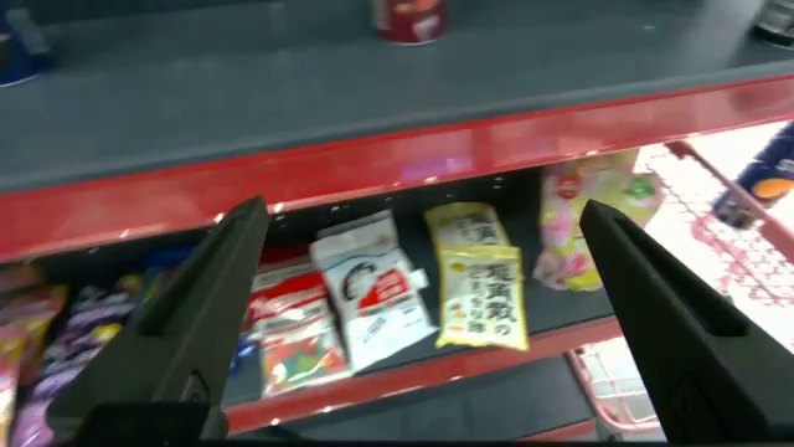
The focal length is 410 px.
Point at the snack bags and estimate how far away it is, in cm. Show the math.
Pixel: (478, 279)
Edge pixels: (442, 295), (522, 298)
Size in pixels = sqrt((522 - 442)**2 + (298 - 295)**2) = 80 px
Actual size ~ 12.7 cm
Distance from the camera = focal length * actual size / size in pixels = 410 * 12.7 / 80 = 65.1 cm
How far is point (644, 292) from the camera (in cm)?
9.5
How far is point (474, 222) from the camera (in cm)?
75.9
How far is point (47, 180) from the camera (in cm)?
25.0
